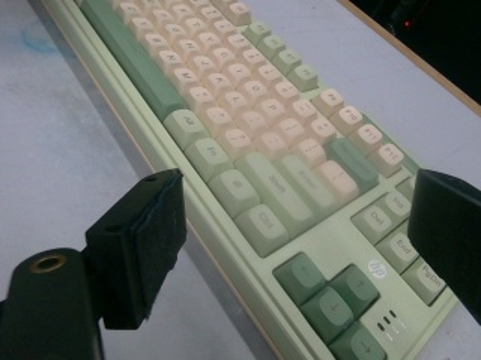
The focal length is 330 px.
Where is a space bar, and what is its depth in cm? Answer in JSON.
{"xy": [160, 93], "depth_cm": 18.4}
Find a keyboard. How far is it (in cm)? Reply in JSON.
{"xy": [299, 174], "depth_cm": 17.8}
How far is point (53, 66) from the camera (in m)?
0.206
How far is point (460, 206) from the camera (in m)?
0.080
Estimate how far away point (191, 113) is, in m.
0.182
